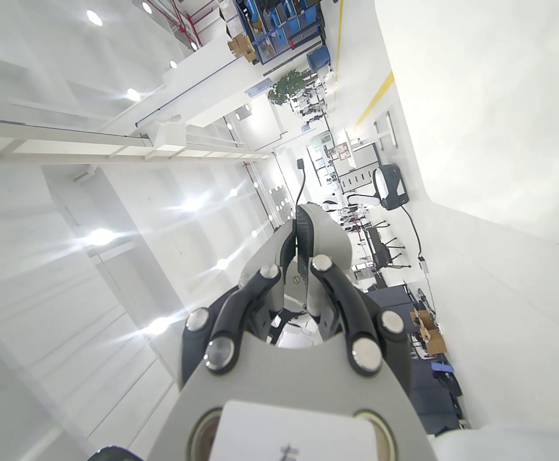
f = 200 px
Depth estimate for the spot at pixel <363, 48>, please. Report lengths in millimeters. Somewhere near 2551 mm.
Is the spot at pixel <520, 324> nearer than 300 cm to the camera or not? Yes.
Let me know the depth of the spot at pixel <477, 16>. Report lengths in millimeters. About 259 mm from the camera.
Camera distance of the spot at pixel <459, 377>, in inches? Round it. 136 in, roughly.
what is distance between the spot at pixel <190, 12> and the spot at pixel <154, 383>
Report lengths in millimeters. About 9563 mm apart.
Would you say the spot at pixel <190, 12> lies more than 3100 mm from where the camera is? Yes.
